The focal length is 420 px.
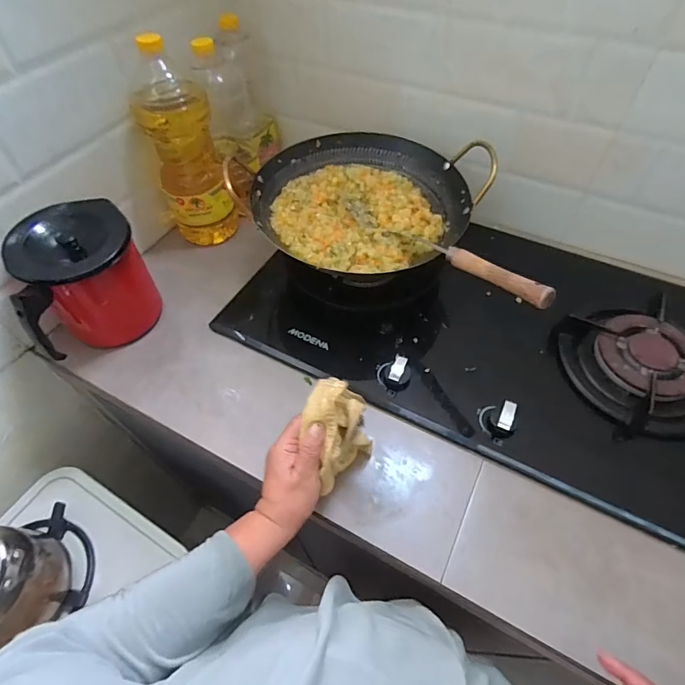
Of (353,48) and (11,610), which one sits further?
(353,48)

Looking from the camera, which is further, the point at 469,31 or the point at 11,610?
the point at 469,31

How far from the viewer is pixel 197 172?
2.139 feet

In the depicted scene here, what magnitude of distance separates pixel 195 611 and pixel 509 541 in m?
0.328

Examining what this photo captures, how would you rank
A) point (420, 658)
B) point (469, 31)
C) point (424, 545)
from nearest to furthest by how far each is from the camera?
point (420, 658) → point (424, 545) → point (469, 31)

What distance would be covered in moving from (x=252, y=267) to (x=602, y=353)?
0.550 metres

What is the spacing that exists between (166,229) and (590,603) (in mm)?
806

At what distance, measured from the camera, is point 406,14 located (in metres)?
0.610

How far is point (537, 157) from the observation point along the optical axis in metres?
0.636

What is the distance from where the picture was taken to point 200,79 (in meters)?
0.626

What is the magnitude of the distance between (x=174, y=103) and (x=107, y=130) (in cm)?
10.5

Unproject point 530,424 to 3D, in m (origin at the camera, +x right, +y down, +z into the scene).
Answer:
(0.261, 0.113, 0.578)

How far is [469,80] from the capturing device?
604mm

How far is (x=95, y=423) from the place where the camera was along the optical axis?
0.788m

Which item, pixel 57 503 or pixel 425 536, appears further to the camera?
pixel 57 503

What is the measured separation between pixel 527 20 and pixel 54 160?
64.3 centimetres

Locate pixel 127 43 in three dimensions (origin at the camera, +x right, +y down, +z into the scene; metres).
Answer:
(-0.294, -0.410, 0.570)

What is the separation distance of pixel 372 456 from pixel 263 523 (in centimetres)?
15.7

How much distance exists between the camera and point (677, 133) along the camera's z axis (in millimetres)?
548

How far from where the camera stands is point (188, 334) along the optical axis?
2.041ft

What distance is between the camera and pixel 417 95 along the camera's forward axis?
656 mm

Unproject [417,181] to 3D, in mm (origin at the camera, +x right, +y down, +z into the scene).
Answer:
(121, -259, 669)

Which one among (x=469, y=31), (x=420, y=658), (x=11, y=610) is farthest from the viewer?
(x=469, y=31)
